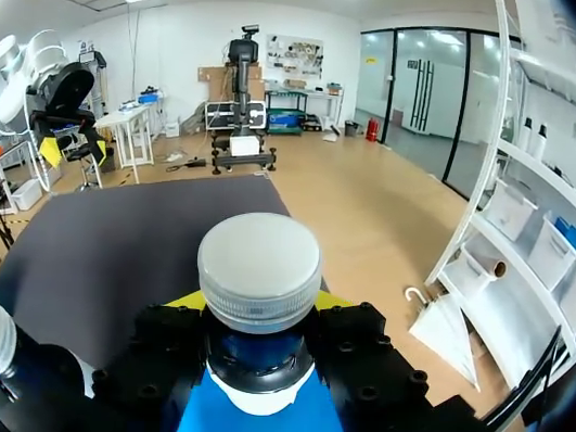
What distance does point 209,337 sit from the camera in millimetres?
86

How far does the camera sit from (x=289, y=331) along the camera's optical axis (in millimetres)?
82

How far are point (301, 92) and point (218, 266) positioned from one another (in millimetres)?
4183

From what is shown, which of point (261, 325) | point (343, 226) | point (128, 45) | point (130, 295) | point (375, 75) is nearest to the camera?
point (261, 325)

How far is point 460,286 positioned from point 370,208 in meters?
1.184

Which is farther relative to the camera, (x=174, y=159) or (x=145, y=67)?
(x=145, y=67)

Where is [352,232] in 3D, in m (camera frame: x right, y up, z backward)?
(0.503, -0.134, -1.756)

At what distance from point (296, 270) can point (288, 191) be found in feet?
7.011

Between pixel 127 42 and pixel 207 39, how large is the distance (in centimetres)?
149.3

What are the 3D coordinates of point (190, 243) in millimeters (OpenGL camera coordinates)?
(-165, -49, -365)

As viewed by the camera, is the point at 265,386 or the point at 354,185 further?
the point at 354,185

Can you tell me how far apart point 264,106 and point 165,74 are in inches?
74.90

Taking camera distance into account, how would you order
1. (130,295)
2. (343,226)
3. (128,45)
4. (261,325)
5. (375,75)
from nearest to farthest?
(261,325) < (130,295) < (343,226) < (128,45) < (375,75)

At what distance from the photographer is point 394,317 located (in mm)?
1124

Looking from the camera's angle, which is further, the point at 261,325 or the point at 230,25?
the point at 230,25

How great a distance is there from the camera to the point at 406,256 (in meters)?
1.554

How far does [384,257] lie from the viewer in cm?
154.1

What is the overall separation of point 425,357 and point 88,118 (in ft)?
5.068

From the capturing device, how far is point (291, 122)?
3.826 meters

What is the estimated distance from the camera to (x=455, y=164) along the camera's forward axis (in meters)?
2.569

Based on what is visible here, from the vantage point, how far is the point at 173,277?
302 millimetres

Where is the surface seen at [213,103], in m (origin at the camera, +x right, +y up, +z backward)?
(-1.115, 1.704, -3.052)

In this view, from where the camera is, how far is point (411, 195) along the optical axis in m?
2.358
